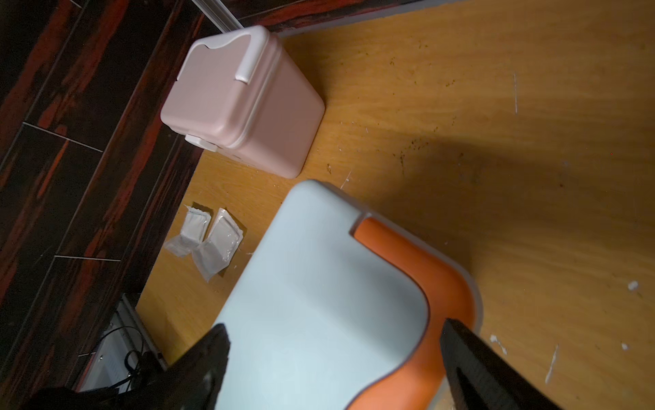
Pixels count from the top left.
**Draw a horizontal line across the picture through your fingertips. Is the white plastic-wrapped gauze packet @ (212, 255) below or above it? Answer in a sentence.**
The white plastic-wrapped gauze packet @ (212, 255) appears above the fingertips in the picture.

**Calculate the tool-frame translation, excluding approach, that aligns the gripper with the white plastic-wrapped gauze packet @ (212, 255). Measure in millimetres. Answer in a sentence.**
It's 241 mm to the left and 203 mm down.

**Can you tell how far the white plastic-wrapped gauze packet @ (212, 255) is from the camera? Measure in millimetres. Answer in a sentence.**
It's roughly 457 mm from the lens.

